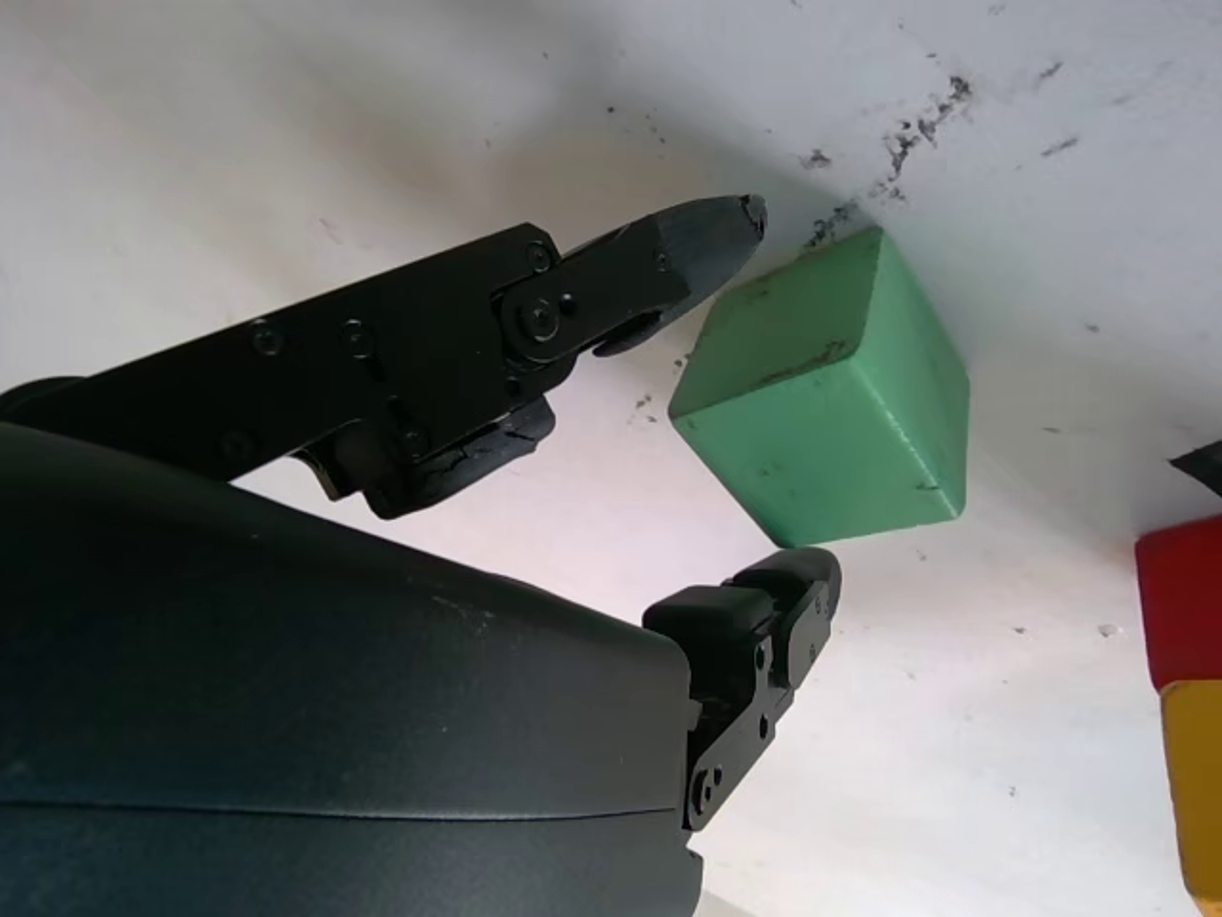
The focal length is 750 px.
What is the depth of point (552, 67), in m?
0.173
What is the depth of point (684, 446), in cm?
24.4
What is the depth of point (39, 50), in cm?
22.1
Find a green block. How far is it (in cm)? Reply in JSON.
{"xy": [829, 390], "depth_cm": 14.6}
